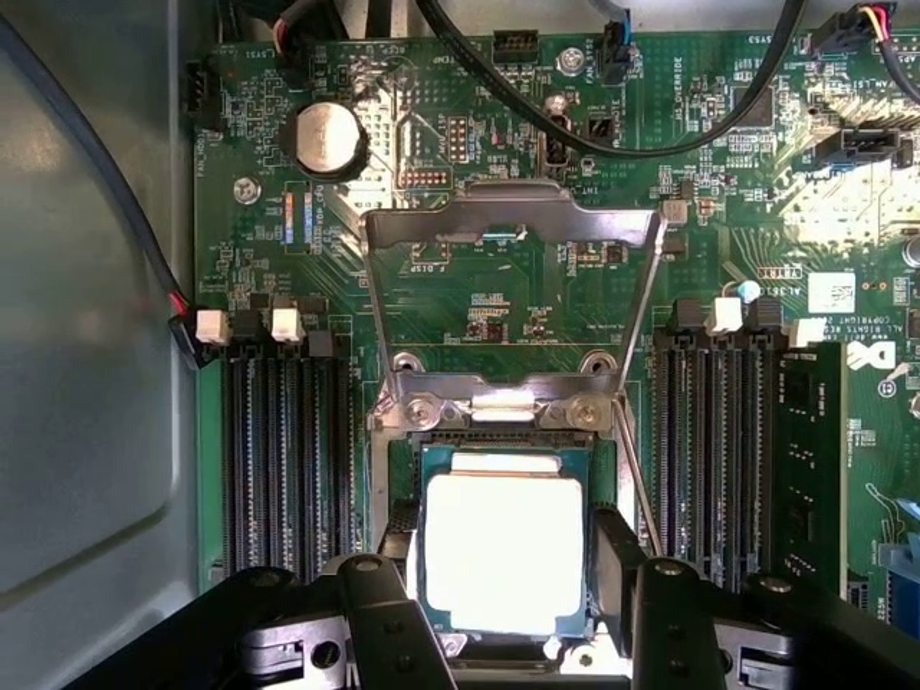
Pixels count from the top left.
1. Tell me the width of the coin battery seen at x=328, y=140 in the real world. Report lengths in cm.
The span of the coin battery seen at x=328, y=140 from edge to edge is 2.5 cm.
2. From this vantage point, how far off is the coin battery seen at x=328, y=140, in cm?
The depth of the coin battery seen at x=328, y=140 is 16.0 cm.
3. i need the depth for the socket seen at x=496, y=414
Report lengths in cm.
From the viewpoint of this photo, the socket seen at x=496, y=414 is 15.7 cm away.
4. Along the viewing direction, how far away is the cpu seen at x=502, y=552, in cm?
The cpu seen at x=502, y=552 lies at roughly 15.3 cm from the camera.
